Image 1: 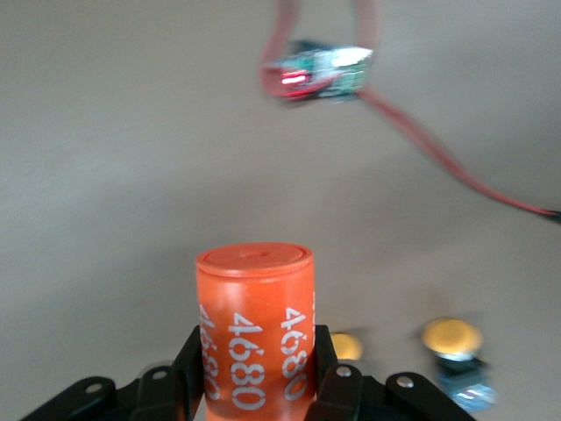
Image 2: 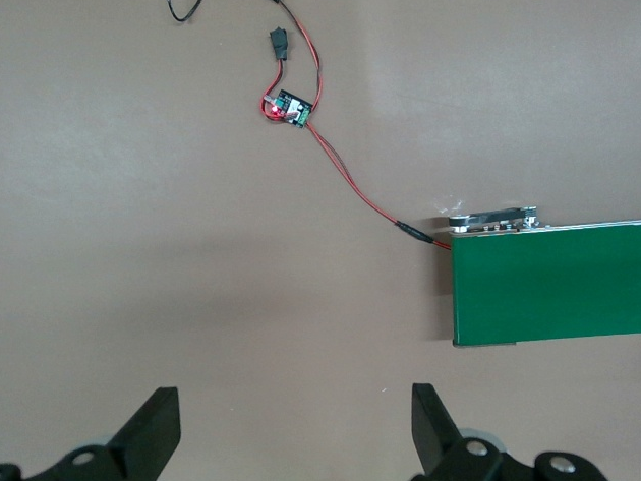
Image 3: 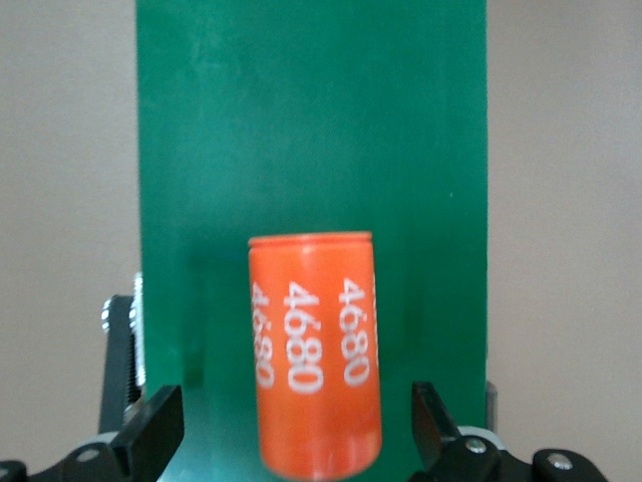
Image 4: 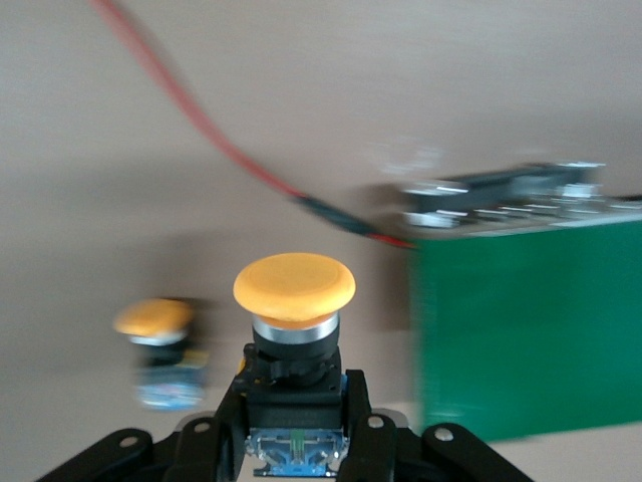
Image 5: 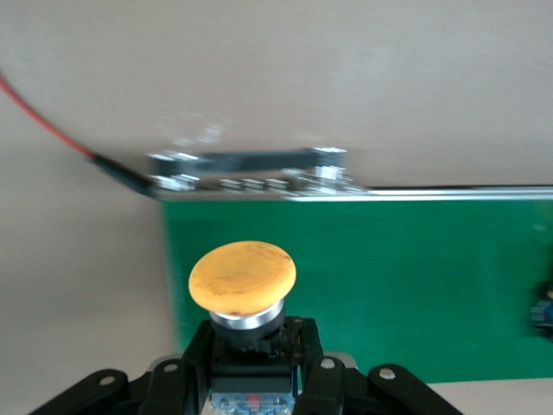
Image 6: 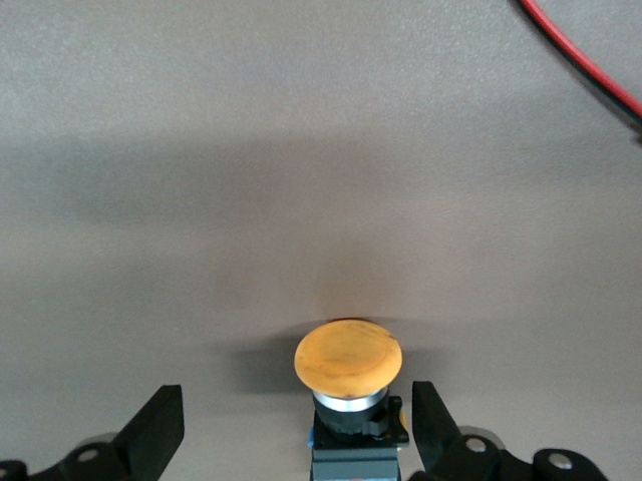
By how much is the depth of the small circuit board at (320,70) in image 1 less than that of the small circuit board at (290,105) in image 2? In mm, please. 297
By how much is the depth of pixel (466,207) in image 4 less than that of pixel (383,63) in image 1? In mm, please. 36
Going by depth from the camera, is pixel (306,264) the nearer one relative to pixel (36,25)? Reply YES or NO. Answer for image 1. YES.
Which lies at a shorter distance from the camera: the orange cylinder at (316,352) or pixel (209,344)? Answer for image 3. orange cylinder at (316,352)
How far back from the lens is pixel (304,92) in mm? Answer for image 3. 162
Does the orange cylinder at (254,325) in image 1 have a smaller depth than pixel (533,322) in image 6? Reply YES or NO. YES.
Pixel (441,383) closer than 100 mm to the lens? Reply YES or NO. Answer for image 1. NO.
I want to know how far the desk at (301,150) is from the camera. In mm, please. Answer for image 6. 134
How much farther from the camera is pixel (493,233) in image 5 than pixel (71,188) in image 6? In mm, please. 81
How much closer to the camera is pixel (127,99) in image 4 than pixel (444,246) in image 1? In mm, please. 49
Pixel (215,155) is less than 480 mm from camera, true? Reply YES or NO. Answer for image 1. YES.
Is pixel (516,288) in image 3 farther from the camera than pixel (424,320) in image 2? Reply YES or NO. NO.
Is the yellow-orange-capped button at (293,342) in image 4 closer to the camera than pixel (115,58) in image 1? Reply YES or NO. YES.
